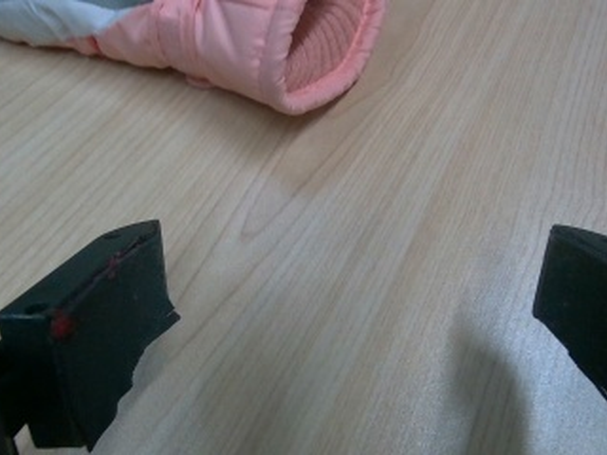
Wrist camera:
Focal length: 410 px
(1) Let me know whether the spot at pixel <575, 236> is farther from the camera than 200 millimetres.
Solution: No
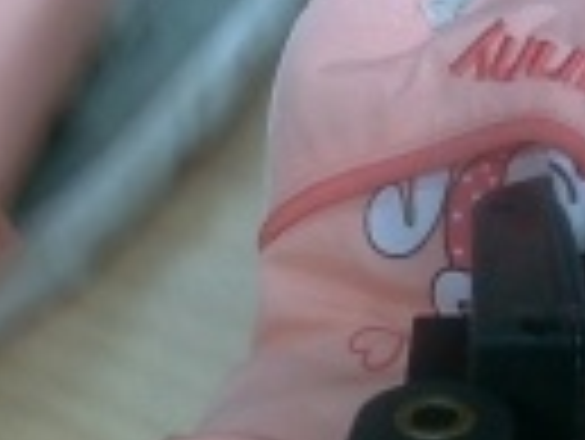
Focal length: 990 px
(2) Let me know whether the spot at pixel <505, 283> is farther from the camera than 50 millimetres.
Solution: Yes
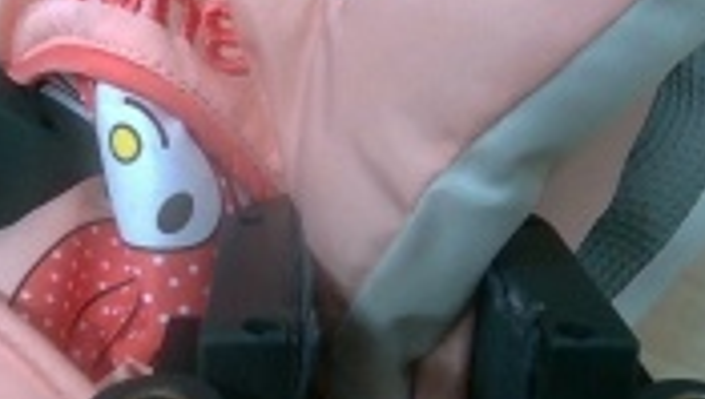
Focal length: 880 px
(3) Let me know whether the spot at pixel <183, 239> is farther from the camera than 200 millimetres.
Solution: No
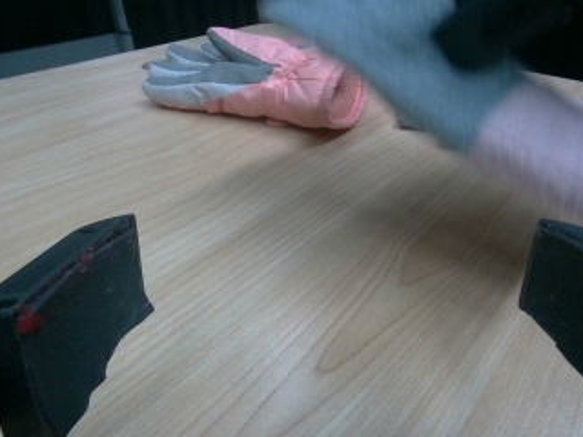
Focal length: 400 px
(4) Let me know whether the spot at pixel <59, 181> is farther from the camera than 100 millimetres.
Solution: Yes
